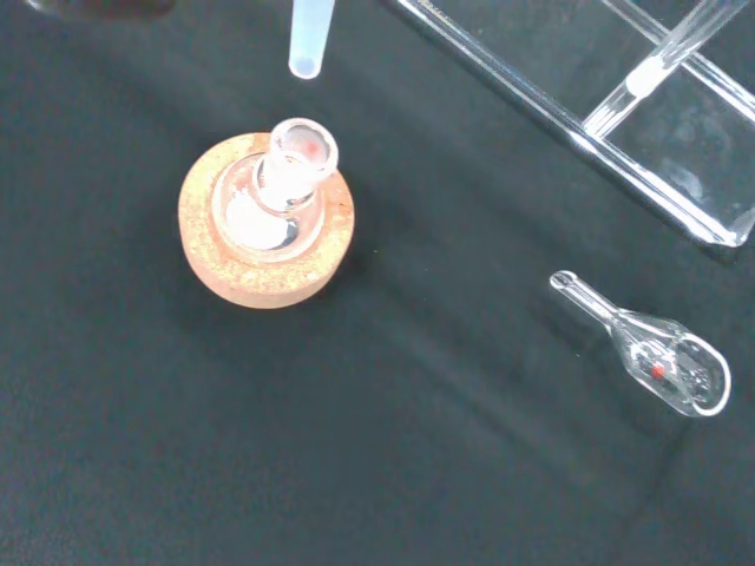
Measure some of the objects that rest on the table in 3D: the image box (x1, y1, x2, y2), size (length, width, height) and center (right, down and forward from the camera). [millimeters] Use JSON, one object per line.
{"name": "pear-shaped glass flask", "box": [550, 271, 730, 416], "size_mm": [105, 31, 28], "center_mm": [134, 30, 369]}

